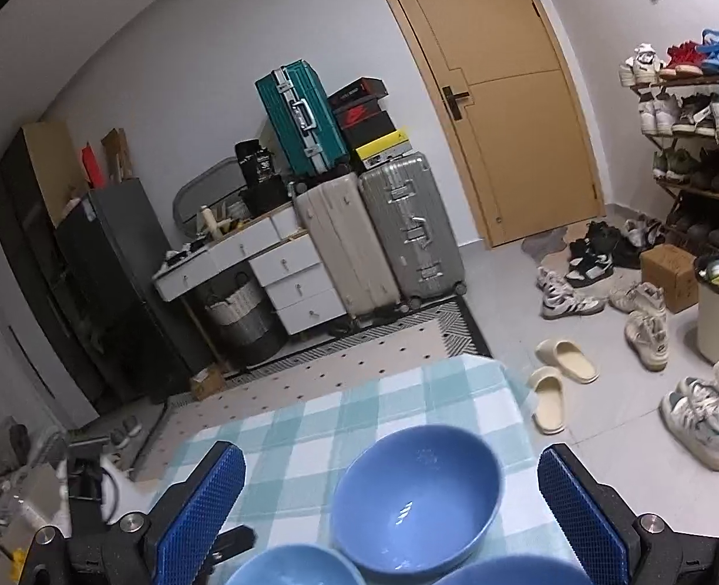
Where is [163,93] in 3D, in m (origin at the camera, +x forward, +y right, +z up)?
(2.091, -1.472, 1.527)

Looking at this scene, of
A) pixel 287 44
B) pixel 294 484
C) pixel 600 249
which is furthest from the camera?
pixel 287 44

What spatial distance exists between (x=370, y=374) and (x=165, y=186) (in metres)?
2.088

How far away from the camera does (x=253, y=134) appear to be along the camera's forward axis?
7.353 feet

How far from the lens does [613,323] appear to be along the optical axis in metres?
1.215

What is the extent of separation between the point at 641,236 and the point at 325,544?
6.683 feet

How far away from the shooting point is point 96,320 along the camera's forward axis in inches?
88.12

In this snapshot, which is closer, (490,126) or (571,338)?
(571,338)

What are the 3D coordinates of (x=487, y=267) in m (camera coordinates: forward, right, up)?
(2.200, 0.813, 0.176)

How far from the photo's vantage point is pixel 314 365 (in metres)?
1.944

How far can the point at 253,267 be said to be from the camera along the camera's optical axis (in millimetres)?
2059

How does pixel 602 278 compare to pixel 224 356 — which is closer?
pixel 602 278

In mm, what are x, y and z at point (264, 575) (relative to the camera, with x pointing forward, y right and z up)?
(303, -117, -311)

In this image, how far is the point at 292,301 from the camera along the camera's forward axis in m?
2.136

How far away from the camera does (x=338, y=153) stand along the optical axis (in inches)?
73.11

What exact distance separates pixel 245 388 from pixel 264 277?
2.211 feet

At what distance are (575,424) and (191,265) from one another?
6.963 ft

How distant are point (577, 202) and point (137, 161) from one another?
3.389 meters

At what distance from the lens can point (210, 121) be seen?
2186mm

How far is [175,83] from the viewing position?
6.779 feet

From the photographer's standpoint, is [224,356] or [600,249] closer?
[600,249]

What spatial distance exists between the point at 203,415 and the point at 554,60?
3.380m

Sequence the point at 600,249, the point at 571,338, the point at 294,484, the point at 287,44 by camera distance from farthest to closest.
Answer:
1. the point at 287,44
2. the point at 600,249
3. the point at 571,338
4. the point at 294,484
